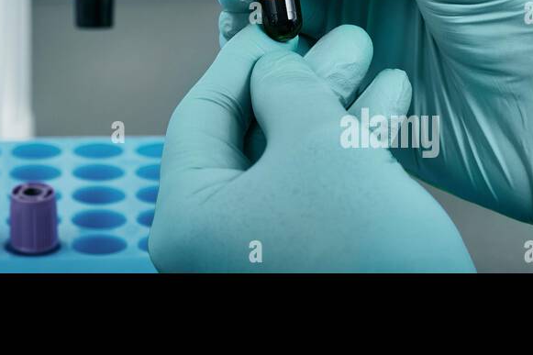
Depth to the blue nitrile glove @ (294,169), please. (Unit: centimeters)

45.0

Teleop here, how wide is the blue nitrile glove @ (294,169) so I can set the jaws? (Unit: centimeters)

8.2

